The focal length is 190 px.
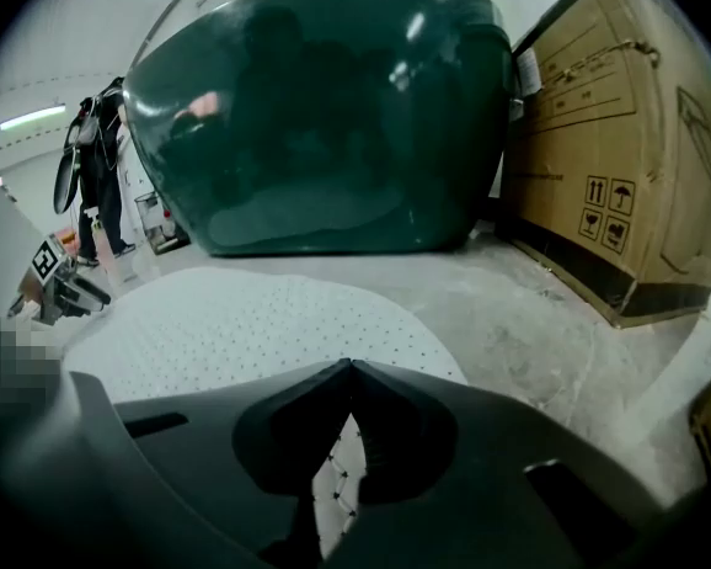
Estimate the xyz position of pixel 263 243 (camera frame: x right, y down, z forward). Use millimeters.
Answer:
(-203, -90, 379)

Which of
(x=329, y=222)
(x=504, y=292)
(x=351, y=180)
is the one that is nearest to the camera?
(x=504, y=292)

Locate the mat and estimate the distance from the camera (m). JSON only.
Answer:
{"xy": [239, 320], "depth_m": 0.214}

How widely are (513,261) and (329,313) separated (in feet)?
1.239

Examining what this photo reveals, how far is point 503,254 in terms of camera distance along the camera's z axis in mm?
351

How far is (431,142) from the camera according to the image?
23.0 cm

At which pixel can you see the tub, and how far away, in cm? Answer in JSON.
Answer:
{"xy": [313, 112], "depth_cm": 21.6}

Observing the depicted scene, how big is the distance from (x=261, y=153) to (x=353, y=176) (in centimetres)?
17.2

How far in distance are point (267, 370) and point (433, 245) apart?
349mm

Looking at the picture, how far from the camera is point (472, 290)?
9.51 inches

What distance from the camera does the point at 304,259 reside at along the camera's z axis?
0.383 meters

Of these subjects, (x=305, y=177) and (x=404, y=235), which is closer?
(x=305, y=177)

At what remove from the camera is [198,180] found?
0.974 feet

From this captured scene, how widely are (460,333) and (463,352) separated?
0.087 feet

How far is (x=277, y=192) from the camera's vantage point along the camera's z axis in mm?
305

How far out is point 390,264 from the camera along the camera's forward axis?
1.104 feet

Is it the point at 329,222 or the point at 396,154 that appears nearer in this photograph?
the point at 396,154

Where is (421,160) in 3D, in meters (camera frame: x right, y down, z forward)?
(0.106, -0.195, 0.250)

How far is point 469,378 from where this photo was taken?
13.1 centimetres
